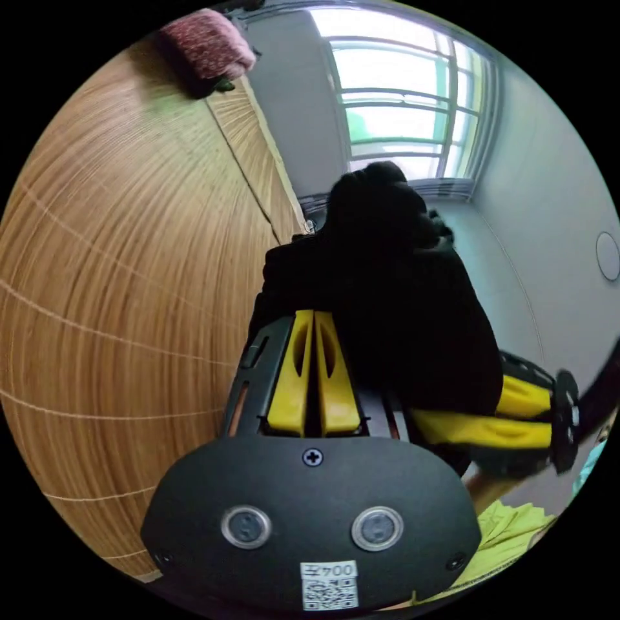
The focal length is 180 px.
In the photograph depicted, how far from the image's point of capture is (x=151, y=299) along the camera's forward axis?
0.149m

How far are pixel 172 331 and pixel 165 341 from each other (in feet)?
0.054

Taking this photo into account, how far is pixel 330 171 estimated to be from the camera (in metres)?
1.863

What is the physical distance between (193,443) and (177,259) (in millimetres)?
226

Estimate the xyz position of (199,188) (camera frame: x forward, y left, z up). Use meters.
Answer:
(0.238, 0.197, 0.223)

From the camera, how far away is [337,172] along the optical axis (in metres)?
1.893

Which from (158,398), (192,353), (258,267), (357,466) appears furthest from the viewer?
(258,267)

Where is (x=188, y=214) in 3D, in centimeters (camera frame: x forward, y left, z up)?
(21.4, 18.8, 15.3)

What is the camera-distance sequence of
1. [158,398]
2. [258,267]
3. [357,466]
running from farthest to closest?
1. [258,267]
2. [158,398]
3. [357,466]

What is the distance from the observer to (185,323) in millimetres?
194

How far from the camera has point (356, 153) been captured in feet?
5.586

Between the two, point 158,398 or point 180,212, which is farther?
point 180,212

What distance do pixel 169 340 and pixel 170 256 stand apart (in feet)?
0.343

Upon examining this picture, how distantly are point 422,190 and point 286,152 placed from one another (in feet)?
6.599

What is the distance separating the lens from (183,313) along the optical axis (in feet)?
0.637

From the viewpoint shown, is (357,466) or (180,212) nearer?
(357,466)

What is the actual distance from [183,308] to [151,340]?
6.4 cm

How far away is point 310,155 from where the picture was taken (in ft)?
5.304

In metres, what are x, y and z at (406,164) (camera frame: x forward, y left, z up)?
(1.799, -1.323, 2.095)

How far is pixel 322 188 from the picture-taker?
210.0 cm

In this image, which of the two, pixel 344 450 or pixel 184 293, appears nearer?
pixel 344 450

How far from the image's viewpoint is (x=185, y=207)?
0.208m

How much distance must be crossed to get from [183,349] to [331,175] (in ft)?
8.389
